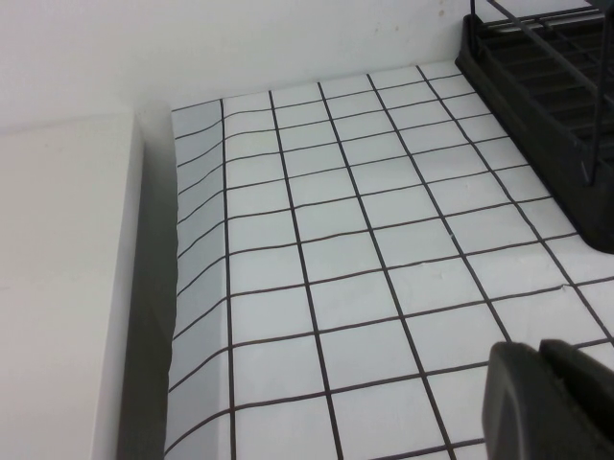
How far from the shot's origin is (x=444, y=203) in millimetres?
421

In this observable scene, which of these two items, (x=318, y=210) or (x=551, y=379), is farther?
(x=318, y=210)

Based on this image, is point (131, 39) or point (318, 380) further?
point (131, 39)

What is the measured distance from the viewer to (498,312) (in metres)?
0.338

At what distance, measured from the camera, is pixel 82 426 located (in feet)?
0.998

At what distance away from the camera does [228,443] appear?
0.954 ft

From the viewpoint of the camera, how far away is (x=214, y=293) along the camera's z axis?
374mm

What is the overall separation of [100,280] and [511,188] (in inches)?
11.65

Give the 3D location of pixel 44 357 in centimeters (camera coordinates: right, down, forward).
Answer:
(-15.4, 7.2, 34.3)

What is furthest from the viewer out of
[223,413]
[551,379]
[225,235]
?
[225,235]

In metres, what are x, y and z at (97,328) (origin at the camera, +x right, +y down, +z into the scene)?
(-0.129, 0.057, 0.358)

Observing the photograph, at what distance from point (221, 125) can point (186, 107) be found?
0.175ft

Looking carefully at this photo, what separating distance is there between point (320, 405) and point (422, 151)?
0.817 feet

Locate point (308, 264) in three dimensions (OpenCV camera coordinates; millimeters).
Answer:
(-1, 19, 385)

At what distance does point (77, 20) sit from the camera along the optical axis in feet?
1.653

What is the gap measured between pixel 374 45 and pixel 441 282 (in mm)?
297

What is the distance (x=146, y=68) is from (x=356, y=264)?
0.300 metres

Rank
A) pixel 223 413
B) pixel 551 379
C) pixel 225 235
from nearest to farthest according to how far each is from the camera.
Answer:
pixel 551 379 < pixel 223 413 < pixel 225 235

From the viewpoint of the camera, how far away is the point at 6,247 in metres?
0.428

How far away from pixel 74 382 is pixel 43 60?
32.6 centimetres

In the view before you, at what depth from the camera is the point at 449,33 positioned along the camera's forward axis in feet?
1.869

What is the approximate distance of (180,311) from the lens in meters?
0.368

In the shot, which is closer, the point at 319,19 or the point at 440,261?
the point at 440,261
